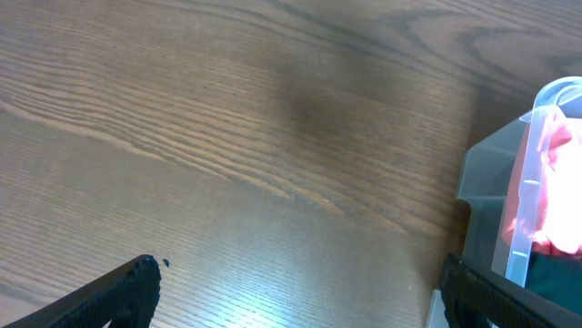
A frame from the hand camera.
The gripper is lined up with the dark garment at (555, 272) once it moves 17.5cm right and 7.7cm down.
The fingertips would draw even with the dark garment at (555, 272) after a forward move of 7.2cm.
